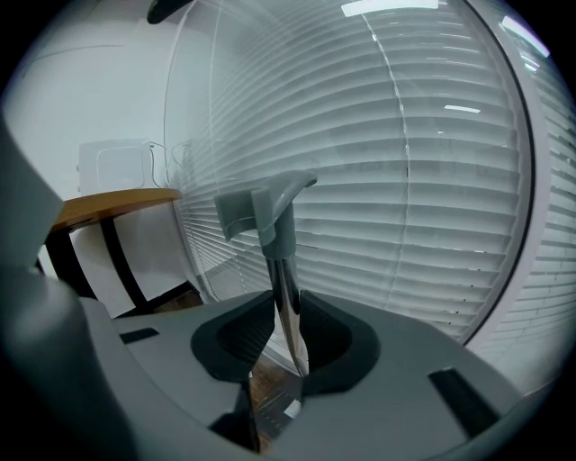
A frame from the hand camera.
depth gap pixel (219, 114) vs the shiny pole at (286, 306) = 14.8 centimeters.
camera-to-pixel (392, 218) distance = 13.2 centimeters.
pixel (193, 267) depth (from camera) = 71.7 centimeters.
pixel (324, 173) distance to camera = 16.3 centimeters.
nearest to cam (pixel (198, 185)|pixel (363, 123)) = Pixel (363, 123).
camera depth of pixel (271, 118) = 18.0 centimeters.
direct distance the shiny pole at (286, 306)–pixel (392, 218) = 14.3 centimeters.
